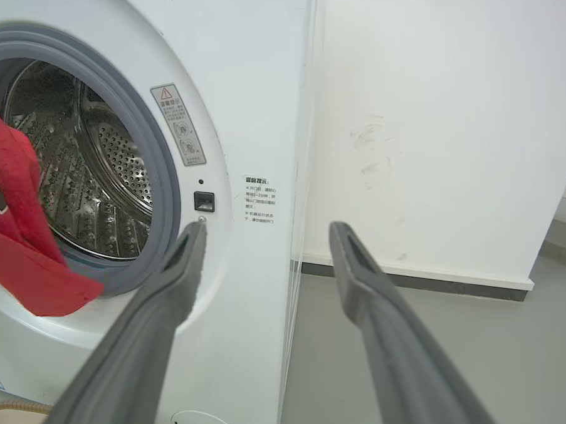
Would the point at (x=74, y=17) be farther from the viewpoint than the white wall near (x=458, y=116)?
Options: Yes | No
No
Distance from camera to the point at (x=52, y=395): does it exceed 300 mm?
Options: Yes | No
Yes
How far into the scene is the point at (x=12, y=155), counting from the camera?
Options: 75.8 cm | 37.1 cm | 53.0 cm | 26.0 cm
26.0 cm
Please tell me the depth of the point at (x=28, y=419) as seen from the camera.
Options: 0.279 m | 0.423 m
0.423 m
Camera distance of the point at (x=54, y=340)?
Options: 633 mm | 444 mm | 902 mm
444 mm
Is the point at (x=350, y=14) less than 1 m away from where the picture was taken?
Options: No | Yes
Yes
